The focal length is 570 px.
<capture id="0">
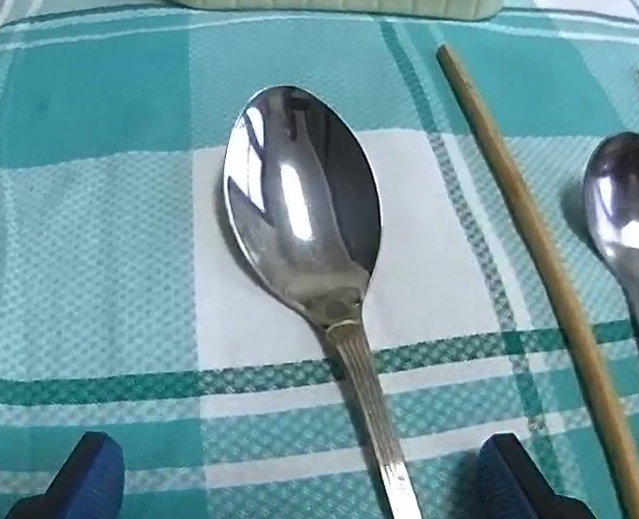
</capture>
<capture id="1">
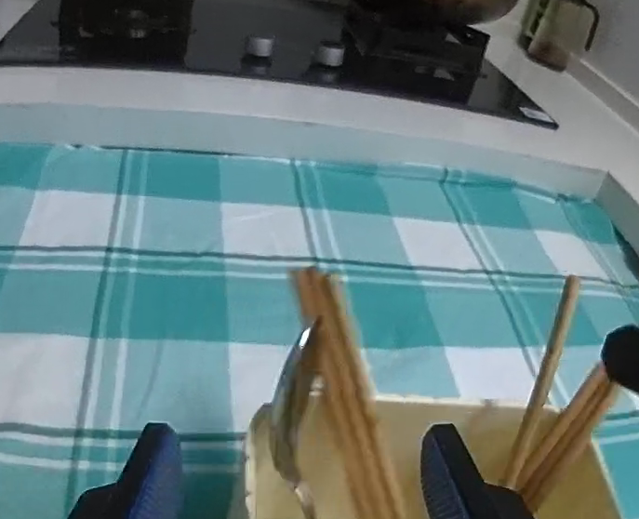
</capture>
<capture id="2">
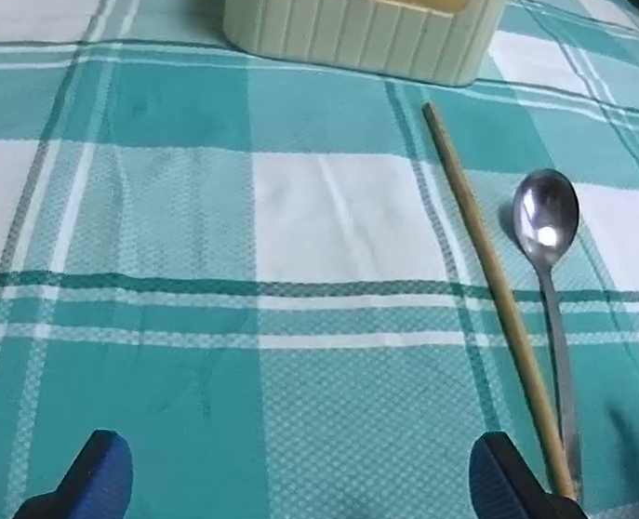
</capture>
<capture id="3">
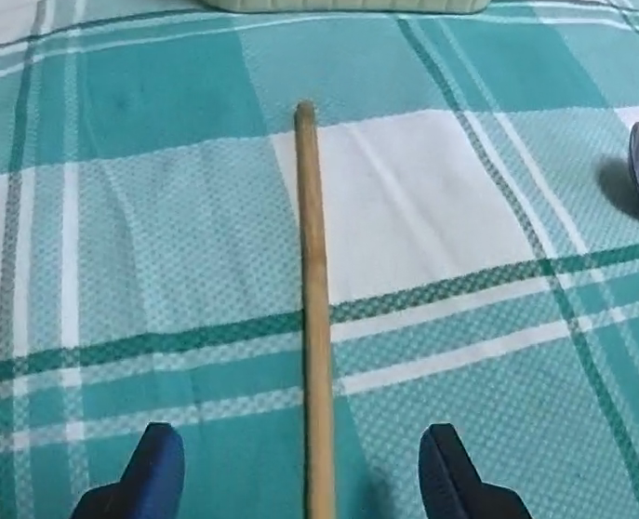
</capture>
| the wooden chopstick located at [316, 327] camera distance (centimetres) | 16 |
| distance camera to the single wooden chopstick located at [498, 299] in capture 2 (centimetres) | 22 |
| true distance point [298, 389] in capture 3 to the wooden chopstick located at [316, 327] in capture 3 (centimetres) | 2 |
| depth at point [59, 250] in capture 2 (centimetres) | 20 |
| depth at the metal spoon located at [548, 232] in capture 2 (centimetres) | 24 |
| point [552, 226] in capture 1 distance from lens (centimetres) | 63 |
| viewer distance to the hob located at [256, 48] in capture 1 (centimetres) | 65 |
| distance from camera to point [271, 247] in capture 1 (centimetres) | 48 |
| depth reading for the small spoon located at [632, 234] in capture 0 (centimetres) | 15 |
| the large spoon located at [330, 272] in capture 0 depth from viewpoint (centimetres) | 14 |
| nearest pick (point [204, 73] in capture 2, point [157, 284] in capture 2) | point [157, 284] in capture 2 |
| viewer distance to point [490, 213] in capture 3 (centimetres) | 19 |
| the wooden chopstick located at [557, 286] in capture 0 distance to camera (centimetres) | 15 |
